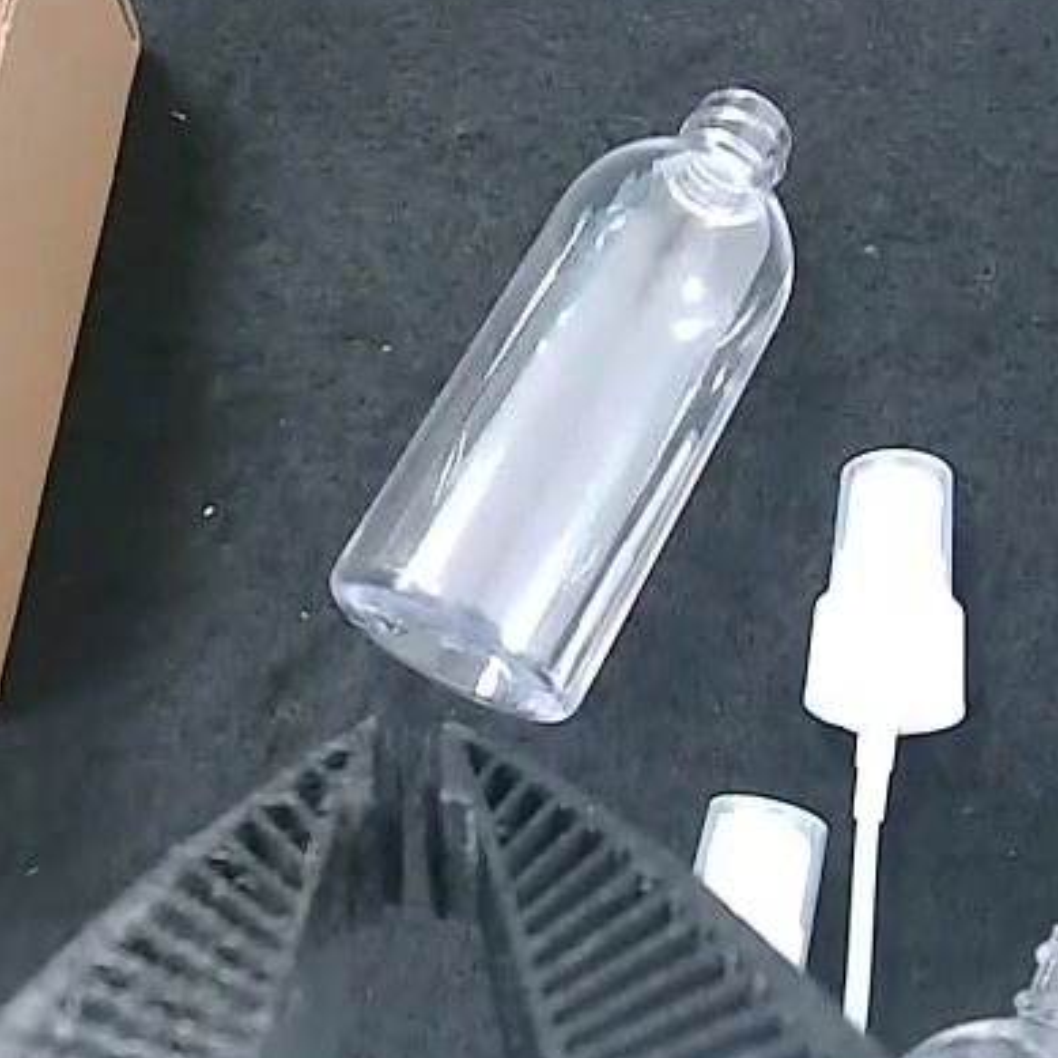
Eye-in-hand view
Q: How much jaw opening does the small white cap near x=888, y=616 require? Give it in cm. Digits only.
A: 1.9
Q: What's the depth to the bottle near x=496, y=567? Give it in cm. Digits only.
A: 17.8
